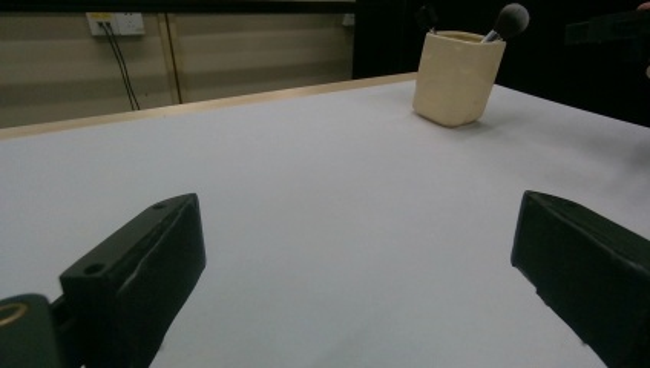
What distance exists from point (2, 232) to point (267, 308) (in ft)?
0.652

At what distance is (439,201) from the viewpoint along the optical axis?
11.80 inches

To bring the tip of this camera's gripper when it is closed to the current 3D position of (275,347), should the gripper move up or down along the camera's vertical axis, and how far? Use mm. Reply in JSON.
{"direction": "down", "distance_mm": 78}

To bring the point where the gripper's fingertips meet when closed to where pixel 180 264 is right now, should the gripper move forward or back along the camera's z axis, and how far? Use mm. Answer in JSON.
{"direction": "back", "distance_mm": 34}

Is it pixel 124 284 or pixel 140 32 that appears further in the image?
pixel 140 32

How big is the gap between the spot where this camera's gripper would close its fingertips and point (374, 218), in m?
0.163

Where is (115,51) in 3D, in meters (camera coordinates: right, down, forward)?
(-0.782, -0.497, 1.230)

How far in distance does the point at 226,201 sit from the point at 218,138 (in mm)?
123

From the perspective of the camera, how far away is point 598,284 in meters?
0.068

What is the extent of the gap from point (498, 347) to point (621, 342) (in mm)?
139

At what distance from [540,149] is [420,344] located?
1.116ft

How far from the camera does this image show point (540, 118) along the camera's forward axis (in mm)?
502

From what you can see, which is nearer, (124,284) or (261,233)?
(124,284)

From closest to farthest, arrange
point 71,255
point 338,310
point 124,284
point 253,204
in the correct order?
point 124,284 → point 338,310 → point 71,255 → point 253,204

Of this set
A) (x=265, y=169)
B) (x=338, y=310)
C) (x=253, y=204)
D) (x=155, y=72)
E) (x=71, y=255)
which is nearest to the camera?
(x=338, y=310)

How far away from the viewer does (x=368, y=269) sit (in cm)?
22.5

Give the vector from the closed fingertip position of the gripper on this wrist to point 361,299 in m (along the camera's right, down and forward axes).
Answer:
(0.012, 0.063, 0.091)

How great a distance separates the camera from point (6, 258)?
0.695ft

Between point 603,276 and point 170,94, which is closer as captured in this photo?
point 603,276

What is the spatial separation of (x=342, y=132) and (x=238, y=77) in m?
1.325

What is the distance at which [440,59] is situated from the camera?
417 mm

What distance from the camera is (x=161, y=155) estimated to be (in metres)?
0.333

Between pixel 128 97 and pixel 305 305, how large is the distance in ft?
4.718

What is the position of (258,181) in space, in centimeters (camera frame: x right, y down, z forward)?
(-6.2, -0.3, 30.7)

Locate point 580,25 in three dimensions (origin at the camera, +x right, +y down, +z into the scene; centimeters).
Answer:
(30.4, -19.0, 39.4)

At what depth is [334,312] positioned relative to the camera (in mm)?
195

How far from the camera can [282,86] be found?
1.727 m
